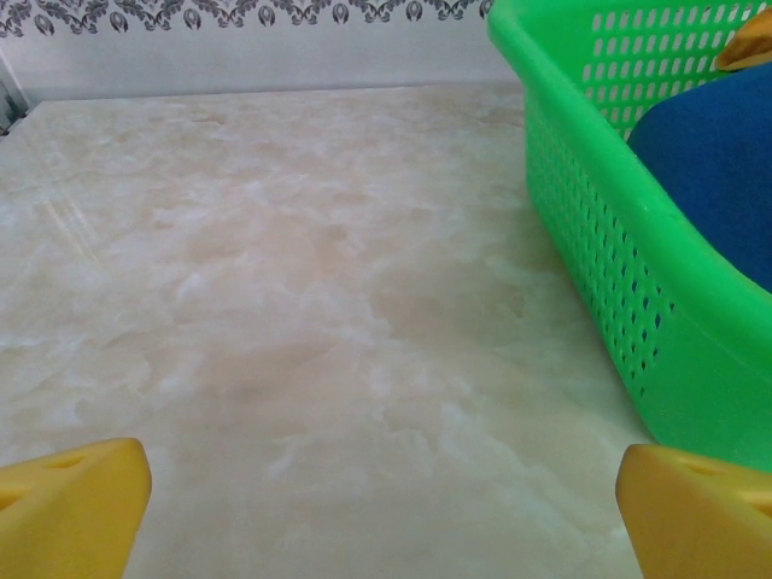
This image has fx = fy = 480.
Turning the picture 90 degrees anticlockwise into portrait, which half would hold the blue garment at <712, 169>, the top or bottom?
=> top
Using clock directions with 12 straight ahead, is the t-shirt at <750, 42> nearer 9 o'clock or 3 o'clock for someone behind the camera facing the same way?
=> 3 o'clock
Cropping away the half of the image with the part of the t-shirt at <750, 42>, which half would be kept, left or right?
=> left
